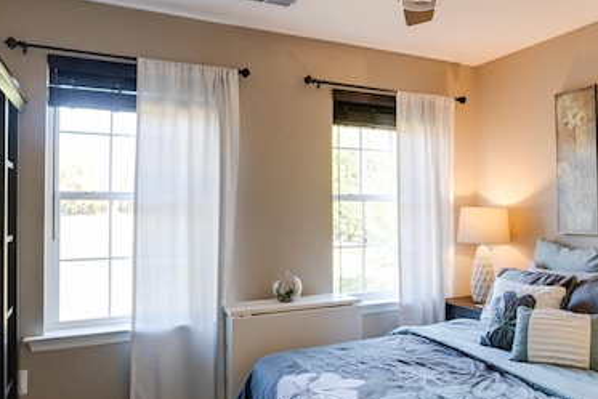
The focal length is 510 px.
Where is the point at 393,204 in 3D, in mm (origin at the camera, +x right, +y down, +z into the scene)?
(763, 38, 4028)

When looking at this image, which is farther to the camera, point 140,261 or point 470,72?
point 470,72

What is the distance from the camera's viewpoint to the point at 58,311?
320cm

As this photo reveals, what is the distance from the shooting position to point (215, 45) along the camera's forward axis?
3474mm

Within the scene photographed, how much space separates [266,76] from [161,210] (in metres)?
1.15

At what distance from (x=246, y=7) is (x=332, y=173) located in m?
1.25

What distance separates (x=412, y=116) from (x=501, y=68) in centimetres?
84

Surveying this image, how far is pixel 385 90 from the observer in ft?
12.7

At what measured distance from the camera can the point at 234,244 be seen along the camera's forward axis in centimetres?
346

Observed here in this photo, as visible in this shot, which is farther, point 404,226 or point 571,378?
point 404,226

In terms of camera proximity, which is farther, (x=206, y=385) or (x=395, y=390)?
(x=206, y=385)

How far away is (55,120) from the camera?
3.18m

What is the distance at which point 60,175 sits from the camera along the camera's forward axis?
3209 mm

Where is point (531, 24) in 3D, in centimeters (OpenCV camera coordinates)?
(155, -116, 327)

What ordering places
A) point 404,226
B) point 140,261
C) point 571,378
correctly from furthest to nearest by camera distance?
point 404,226
point 140,261
point 571,378

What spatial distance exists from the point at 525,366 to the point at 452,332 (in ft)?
2.23

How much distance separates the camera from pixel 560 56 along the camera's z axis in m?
3.43

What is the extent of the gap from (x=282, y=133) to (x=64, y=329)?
1789 mm

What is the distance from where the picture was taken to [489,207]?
3.96 meters

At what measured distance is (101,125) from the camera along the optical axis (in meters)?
3.31

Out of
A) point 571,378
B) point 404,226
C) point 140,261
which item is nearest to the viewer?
point 571,378

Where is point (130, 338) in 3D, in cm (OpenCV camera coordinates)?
(-98, 83, 322)

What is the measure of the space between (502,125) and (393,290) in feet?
5.17
